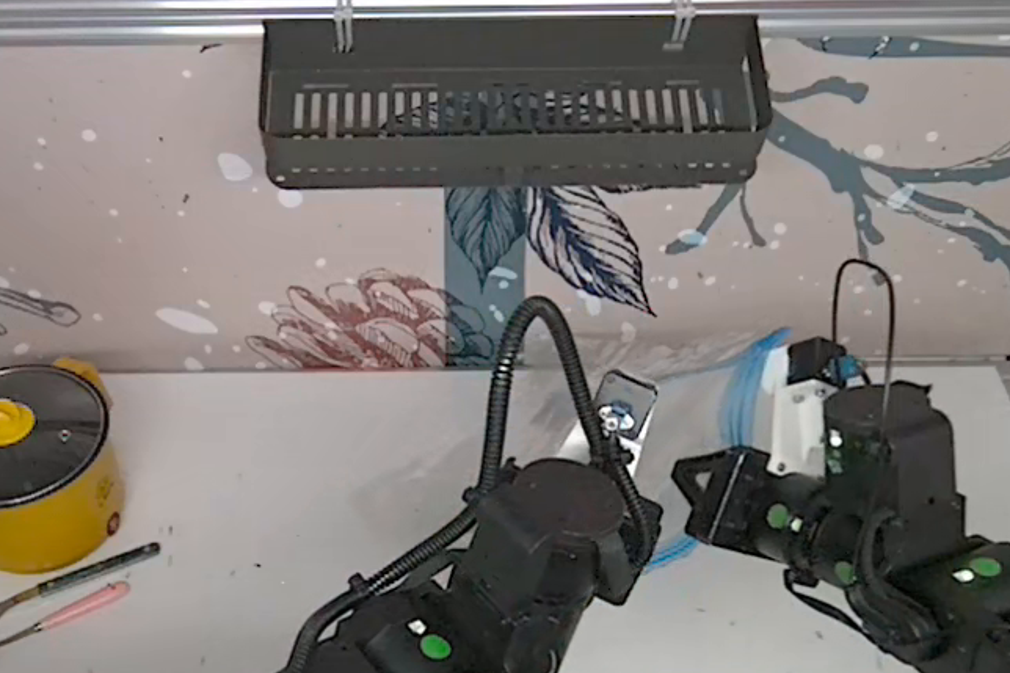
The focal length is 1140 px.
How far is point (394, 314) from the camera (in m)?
1.227
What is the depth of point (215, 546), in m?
1.092
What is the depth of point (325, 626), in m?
0.571
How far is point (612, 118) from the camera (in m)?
1.069
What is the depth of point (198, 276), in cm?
118.7
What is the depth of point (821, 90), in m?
1.030
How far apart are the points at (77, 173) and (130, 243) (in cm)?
8.7
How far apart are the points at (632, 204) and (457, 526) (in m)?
0.638
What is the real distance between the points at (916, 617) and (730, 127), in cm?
50.2
